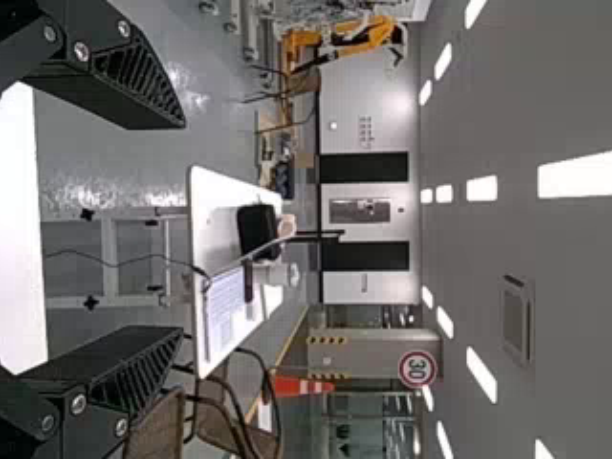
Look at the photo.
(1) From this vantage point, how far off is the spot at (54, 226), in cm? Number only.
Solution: 160.5
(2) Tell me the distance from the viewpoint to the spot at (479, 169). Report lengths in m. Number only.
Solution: 5.242
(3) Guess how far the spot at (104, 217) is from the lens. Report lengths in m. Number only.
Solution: 1.283
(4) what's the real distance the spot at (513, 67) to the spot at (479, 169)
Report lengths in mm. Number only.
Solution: 1494
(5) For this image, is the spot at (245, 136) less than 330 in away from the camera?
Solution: Yes.
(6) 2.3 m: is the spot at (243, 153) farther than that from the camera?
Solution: Yes.
